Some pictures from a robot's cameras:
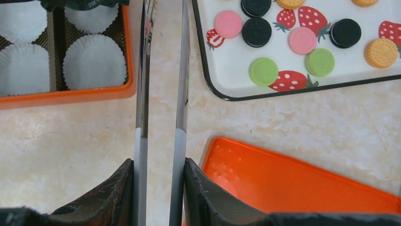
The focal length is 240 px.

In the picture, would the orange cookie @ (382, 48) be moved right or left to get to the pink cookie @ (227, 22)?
Left
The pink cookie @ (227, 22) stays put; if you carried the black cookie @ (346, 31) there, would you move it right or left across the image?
Left
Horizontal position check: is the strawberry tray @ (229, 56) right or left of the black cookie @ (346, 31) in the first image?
Left
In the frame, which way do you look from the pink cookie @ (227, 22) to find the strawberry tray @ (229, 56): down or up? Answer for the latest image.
Down
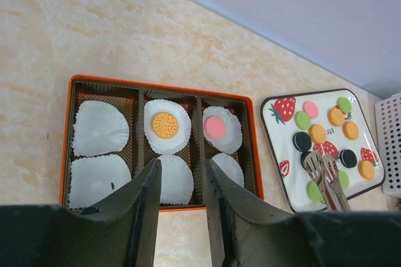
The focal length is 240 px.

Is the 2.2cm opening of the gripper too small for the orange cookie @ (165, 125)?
Yes
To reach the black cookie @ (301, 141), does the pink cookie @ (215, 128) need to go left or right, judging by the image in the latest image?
Right
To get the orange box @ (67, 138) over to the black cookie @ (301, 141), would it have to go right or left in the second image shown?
Right
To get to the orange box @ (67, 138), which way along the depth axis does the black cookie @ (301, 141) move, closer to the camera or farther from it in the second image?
Closer
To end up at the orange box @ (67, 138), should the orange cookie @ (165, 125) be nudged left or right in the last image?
Left
